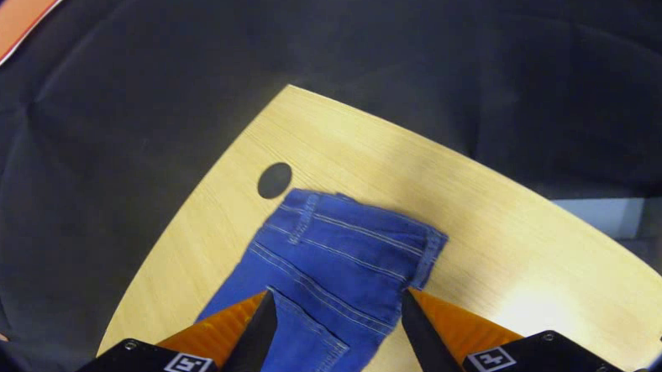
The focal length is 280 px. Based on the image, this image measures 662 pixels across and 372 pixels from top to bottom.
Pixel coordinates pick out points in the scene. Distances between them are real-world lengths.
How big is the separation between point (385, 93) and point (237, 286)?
44.4 centimetres

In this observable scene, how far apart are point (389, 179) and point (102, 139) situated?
339mm

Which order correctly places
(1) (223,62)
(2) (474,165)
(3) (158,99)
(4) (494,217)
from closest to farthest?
(4) (494,217)
(2) (474,165)
(3) (158,99)
(1) (223,62)

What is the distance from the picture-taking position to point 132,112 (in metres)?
0.249

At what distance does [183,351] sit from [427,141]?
10.78 inches

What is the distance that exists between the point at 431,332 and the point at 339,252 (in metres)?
0.147

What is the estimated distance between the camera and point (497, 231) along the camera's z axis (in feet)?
0.625

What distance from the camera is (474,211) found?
208 mm

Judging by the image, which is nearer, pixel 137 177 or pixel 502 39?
pixel 137 177

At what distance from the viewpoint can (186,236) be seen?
1.176 ft

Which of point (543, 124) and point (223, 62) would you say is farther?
point (543, 124)

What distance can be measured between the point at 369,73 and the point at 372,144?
0.765 feet

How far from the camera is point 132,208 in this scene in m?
0.318

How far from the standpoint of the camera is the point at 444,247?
0.674ft

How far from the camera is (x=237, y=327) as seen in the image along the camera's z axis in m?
0.100

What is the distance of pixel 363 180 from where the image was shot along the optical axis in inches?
10.75

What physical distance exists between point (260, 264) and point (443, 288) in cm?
18.2

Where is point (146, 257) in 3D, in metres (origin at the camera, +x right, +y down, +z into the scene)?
(-0.326, 0.145, 0.380)

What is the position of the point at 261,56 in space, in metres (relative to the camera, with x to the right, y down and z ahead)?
(-0.102, -0.216, 0.345)

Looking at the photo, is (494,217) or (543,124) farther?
(543,124)

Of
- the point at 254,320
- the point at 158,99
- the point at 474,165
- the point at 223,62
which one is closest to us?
the point at 254,320

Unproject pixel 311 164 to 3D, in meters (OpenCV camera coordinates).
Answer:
(-0.023, -0.029, 0.315)

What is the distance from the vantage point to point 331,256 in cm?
23.8
